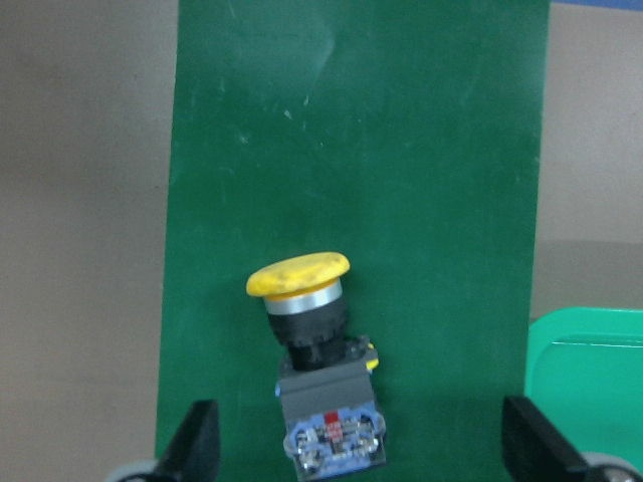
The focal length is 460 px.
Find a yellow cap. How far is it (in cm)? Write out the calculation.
Position in the image: (299, 275)
Edges: (246, 288), (349, 263)
Span in pixels = √((349 − 246)² + (288 − 263)²) = 106 px
True span ≈ 3.9 cm
Depth = focal length × true span ÷ span in pixels = 460 × 3.9 ÷ 106 = 16.9 cm
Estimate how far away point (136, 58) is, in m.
0.249
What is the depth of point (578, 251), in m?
0.263
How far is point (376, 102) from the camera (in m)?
0.183
